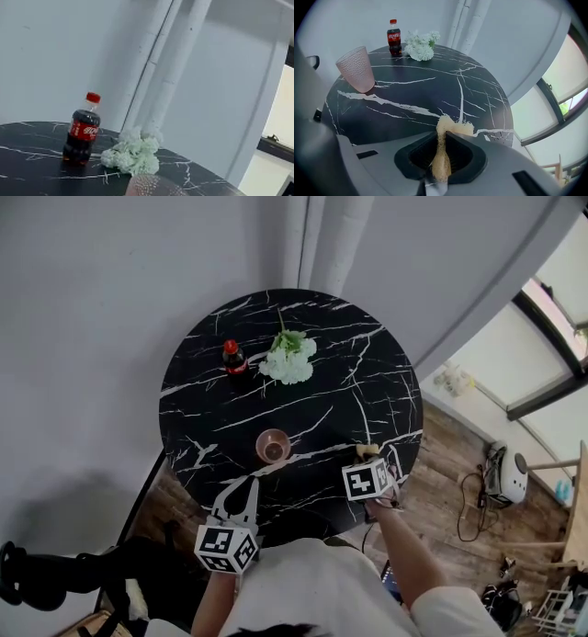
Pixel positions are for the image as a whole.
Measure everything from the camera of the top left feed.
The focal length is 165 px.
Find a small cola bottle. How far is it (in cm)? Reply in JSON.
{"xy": [81, 131], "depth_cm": 31.8}
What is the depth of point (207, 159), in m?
1.024
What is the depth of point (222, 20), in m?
0.946
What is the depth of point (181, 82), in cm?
98.9
